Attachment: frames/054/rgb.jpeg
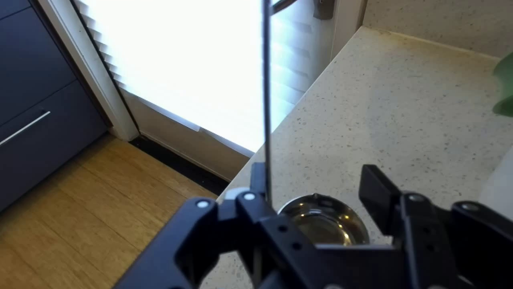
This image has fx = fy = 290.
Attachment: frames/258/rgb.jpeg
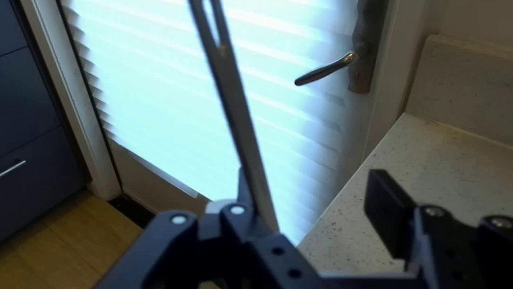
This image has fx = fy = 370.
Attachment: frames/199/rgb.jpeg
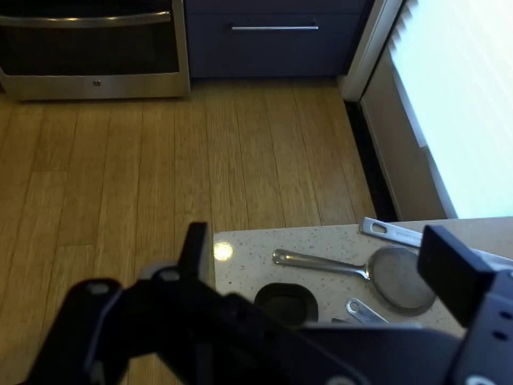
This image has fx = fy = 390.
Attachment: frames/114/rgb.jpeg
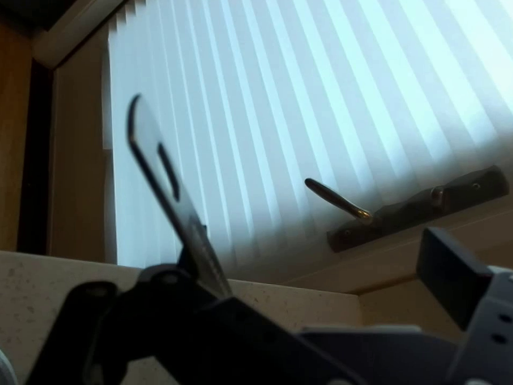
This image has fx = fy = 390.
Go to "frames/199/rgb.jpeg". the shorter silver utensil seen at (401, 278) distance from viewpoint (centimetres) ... 42.3
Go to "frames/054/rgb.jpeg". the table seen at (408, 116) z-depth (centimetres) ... 31.0
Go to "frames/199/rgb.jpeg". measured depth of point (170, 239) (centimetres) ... 139.5
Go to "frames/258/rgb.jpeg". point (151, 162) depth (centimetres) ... 123.8
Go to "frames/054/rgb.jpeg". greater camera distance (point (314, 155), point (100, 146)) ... point (100, 146)
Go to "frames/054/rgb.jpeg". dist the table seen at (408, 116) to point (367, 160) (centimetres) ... 8.0
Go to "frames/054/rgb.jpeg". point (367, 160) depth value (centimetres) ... 27.7
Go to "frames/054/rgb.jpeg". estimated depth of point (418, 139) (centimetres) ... 29.0
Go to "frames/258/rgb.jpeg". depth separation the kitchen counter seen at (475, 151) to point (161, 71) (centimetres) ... 48.4
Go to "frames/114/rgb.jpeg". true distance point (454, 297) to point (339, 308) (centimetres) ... 30.4
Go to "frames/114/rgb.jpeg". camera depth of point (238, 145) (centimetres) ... 75.1
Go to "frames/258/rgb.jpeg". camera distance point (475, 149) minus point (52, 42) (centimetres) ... -71.3
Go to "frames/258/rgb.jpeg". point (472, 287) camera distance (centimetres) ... 8.3
